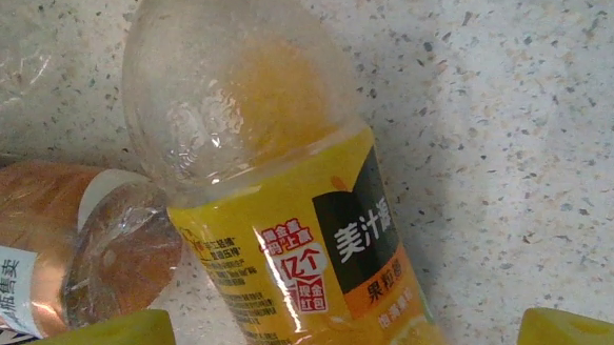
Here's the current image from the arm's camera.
1. If a cloth were dragged sideways across the view toward the left, which would be the final one it met, the orange juice bottle @ (307, 236) or the crushed brownish bottle @ (96, 246)?
the crushed brownish bottle
2. Mirror this picture across its vertical midline: is the crushed brownish bottle @ (96, 246) now right or left of centre?
right
